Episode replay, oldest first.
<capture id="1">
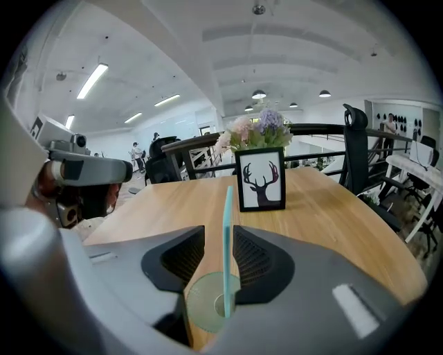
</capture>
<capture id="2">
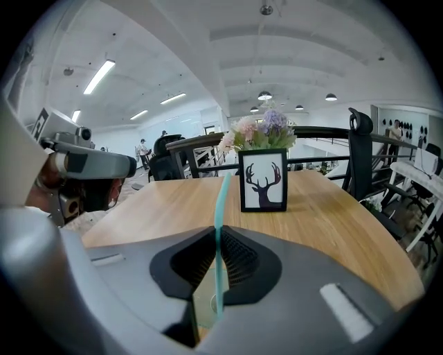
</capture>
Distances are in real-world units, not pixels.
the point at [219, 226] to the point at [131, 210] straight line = 571mm
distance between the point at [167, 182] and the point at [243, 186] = 582mm
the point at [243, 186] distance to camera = 330mm
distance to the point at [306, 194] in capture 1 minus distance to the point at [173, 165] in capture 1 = -444mm
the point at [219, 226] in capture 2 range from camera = 100mm
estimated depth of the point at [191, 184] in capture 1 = 605mm
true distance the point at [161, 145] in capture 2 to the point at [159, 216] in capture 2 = 659mm
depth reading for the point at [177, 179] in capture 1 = 835mm
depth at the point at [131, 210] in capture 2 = 420mm
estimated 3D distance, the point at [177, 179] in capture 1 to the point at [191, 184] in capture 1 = 302mm
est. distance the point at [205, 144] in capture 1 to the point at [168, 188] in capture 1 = 368mm
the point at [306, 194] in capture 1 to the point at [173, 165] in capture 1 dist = 852mm
